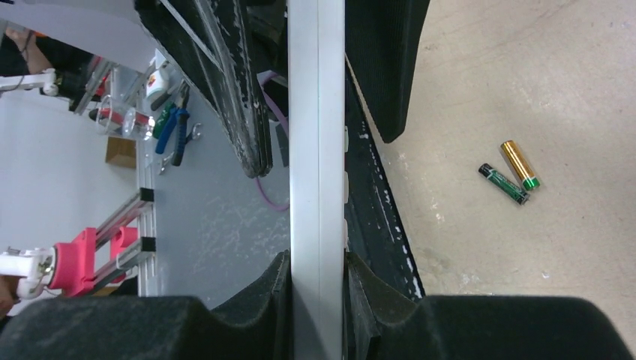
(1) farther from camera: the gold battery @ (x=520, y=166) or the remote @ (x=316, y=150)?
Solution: the gold battery
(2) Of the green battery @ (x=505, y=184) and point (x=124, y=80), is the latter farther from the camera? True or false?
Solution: true
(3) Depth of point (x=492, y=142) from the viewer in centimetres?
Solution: 27.8 cm
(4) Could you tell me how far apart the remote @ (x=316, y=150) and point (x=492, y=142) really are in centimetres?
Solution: 22.8 cm
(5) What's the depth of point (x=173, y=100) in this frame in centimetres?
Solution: 65.5 cm
